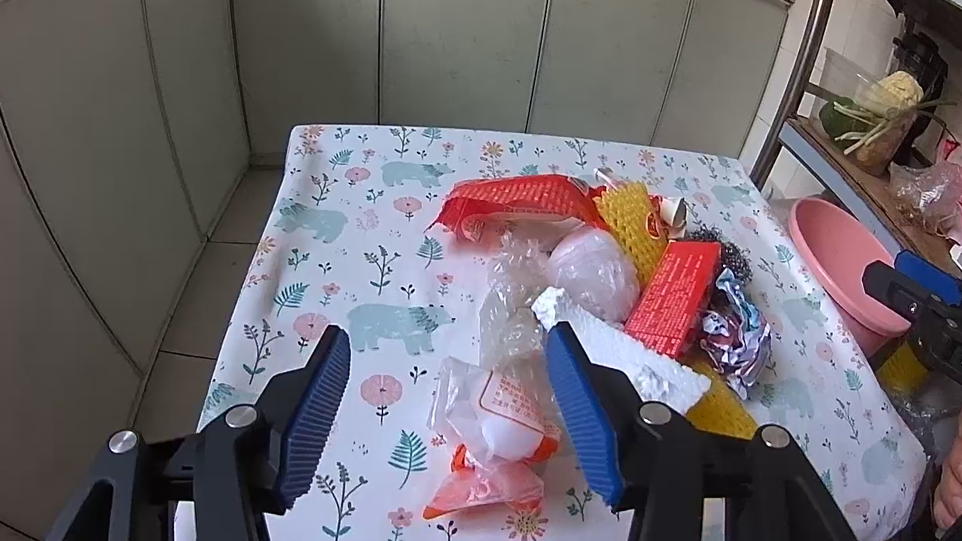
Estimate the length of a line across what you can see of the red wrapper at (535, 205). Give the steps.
True size ≈ 10.7 cm
Opposite edges: (438, 213), (593, 201)
Size in pixels = √((593 − 438)² + (213 − 201)²) = 155 px
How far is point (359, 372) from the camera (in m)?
0.228
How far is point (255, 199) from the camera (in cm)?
104.0
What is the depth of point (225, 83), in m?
0.885
